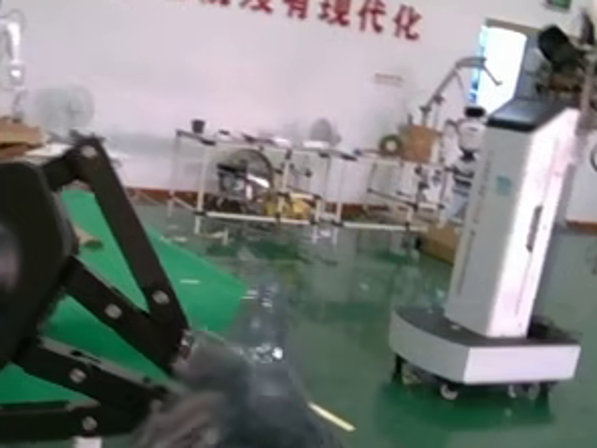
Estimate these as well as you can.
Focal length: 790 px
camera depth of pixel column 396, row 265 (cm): 576.4
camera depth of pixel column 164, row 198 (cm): 637.4
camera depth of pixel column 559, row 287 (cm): 580.2
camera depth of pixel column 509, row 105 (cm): 328.6
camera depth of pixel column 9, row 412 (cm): 24.4
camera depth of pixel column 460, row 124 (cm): 649.2
